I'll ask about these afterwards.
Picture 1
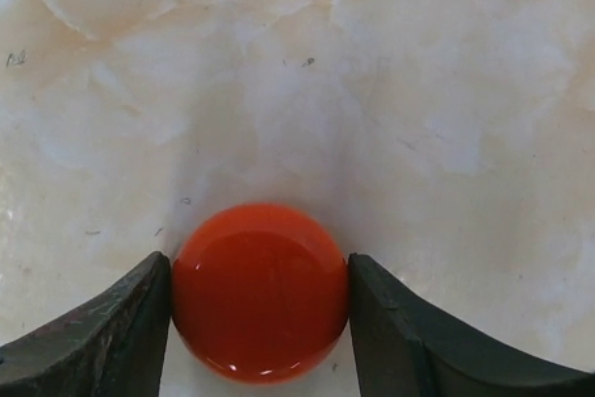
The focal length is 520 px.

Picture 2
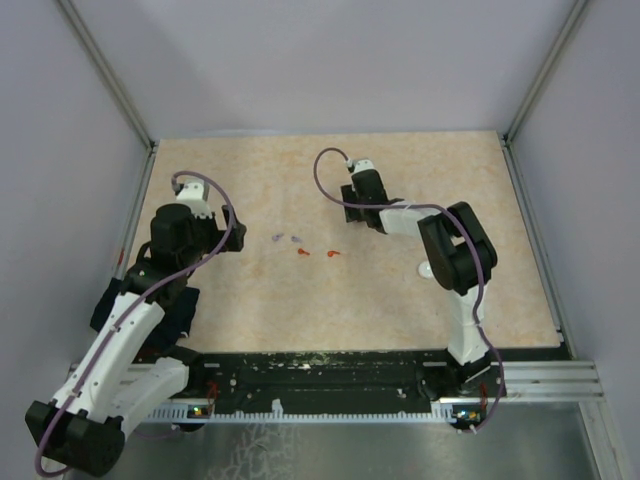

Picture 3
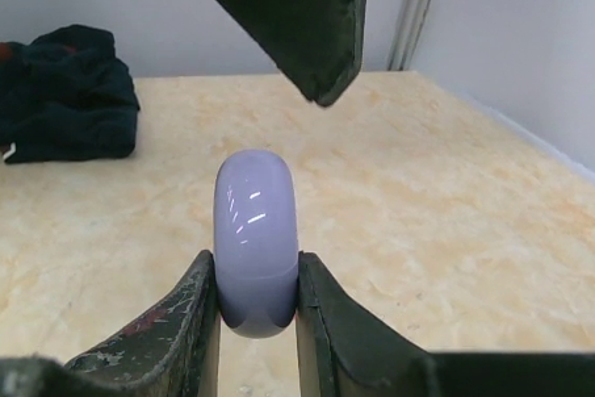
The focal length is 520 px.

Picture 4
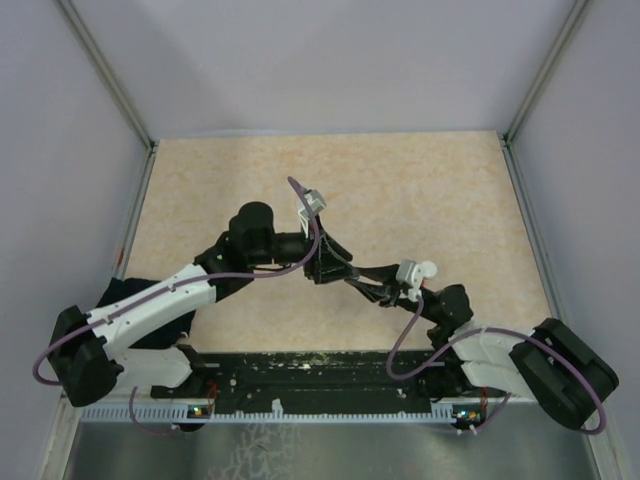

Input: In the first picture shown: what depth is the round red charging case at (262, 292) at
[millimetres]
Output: About 131 millimetres from the camera.
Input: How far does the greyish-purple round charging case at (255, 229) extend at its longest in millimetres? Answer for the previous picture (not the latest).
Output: My estimate is 48 millimetres.
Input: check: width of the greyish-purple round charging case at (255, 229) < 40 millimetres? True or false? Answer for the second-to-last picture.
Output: True.
